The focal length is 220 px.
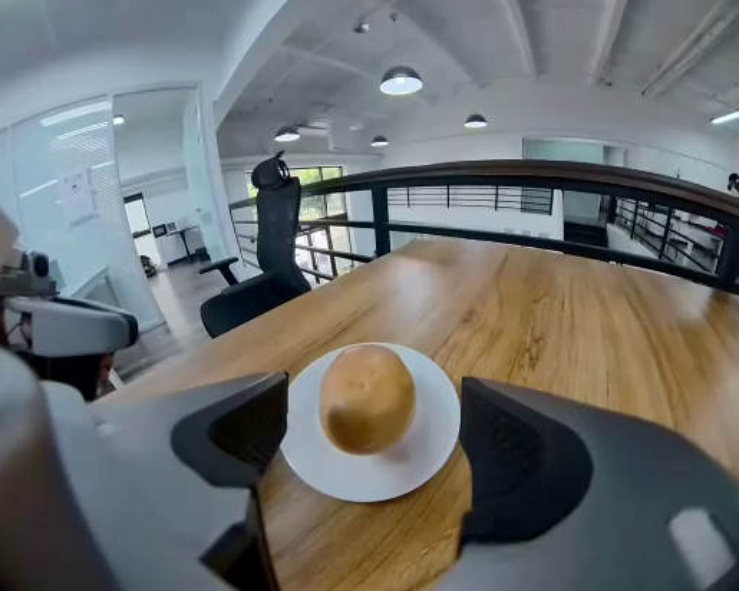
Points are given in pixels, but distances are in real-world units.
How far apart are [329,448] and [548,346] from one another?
0.817ft

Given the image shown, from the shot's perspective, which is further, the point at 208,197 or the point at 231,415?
the point at 208,197

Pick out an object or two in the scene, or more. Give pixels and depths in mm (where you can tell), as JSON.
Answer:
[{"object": "small white plate", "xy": [342, 478]}, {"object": "black railing", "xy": [514, 181], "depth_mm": 493}]

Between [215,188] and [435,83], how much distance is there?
5291 millimetres

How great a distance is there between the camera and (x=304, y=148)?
4754mm

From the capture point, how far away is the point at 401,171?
0.713m

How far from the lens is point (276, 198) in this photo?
1004 millimetres

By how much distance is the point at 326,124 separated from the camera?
4.389 metres

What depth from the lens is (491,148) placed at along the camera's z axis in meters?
4.314

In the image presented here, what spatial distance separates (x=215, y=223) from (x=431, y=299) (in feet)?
8.679

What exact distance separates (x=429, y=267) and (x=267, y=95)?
18.310 feet

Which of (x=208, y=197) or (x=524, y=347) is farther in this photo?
(x=208, y=197)

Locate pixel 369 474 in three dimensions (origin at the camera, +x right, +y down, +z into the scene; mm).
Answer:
(0, 125, 131)

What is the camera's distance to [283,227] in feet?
3.282

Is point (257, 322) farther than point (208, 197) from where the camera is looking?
No

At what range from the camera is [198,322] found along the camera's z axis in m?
2.169

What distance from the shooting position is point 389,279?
41.2 cm

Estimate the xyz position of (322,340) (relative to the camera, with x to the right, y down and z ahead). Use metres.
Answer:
(-0.060, 0.058, 0.274)
